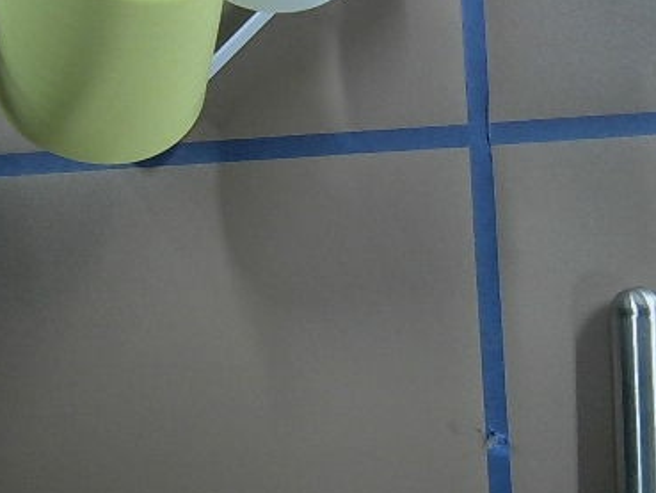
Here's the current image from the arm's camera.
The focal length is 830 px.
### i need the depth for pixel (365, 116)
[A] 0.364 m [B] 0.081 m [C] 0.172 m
A

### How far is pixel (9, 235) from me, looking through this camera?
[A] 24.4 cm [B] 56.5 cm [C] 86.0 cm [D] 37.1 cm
D

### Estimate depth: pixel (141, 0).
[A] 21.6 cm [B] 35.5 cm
A

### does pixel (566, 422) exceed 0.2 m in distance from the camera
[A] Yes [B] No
A

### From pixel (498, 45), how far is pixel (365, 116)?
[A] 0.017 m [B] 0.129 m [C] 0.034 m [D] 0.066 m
D

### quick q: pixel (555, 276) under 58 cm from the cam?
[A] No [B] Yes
B

